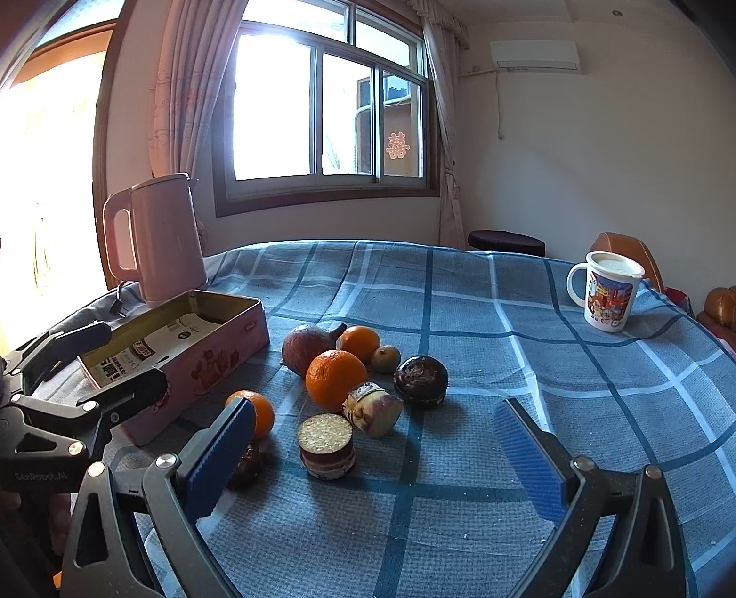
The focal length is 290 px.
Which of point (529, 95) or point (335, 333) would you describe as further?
point (529, 95)

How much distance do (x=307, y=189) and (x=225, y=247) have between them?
560 mm

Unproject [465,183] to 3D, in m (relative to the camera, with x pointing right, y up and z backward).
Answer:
(0.884, 1.071, -2.414)

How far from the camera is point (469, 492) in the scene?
0.451ft

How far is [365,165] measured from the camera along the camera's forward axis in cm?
183.8

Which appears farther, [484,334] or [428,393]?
[484,334]

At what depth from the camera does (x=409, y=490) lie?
14.3 cm

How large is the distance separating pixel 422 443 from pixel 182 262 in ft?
1.560

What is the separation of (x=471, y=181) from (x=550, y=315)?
2.386 metres

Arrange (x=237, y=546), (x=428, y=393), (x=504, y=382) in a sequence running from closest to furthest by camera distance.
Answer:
(x=237, y=546) < (x=428, y=393) < (x=504, y=382)

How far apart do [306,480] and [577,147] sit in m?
2.610

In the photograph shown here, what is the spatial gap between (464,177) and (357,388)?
266.3 centimetres

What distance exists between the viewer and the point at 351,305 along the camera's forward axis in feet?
1.258

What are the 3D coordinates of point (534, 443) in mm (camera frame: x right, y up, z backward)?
(53, -46, -73)

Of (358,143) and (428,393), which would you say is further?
(358,143)

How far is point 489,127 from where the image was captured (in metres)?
2.078

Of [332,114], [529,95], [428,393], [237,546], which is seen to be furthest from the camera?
[529,95]

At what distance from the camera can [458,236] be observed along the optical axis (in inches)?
93.65

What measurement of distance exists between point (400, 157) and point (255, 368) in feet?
7.249

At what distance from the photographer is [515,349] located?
0.911ft

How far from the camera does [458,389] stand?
233mm

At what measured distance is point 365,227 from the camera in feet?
5.926

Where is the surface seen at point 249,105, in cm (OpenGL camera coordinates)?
(-59.0, 97.2, -111.3)
